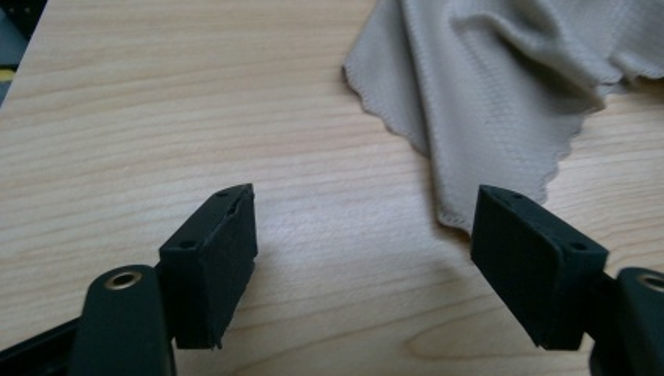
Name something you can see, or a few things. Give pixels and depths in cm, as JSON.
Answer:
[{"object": "beige cloth", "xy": [503, 86], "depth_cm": 14.9}]

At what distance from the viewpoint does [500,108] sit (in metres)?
0.142

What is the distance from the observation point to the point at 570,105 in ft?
0.476

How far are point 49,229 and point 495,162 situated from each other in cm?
15.9

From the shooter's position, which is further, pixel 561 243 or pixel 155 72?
pixel 155 72

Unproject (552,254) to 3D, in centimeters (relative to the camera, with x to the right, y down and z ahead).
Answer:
(4.4, 1.3, 6.6)

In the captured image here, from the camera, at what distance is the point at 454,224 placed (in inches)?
4.56

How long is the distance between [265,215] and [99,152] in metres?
0.070

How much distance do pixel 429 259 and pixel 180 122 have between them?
0.109 m

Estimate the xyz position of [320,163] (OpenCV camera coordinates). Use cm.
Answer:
(-0.4, -0.9, 12.9)

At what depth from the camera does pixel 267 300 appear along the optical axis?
0.104 m

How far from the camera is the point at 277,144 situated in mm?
133

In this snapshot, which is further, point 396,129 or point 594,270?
point 396,129

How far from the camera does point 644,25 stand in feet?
0.586

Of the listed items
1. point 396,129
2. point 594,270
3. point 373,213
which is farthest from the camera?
point 396,129

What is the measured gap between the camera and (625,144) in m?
0.135

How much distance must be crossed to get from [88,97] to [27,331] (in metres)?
0.092

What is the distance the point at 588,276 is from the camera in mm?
64
